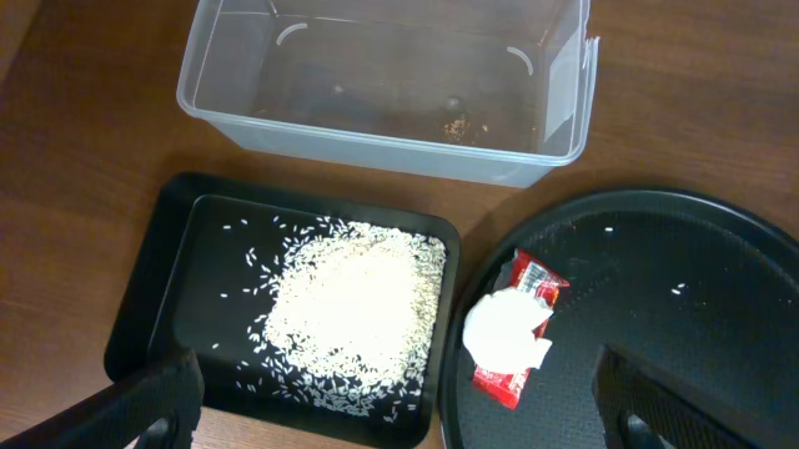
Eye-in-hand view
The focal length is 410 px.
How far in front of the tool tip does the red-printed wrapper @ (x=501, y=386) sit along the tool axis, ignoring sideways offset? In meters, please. About 0.176 meters
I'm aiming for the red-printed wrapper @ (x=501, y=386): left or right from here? Right
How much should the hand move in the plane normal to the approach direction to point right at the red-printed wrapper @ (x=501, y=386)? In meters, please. Right by 0.085 meters, down by 0.200 meters
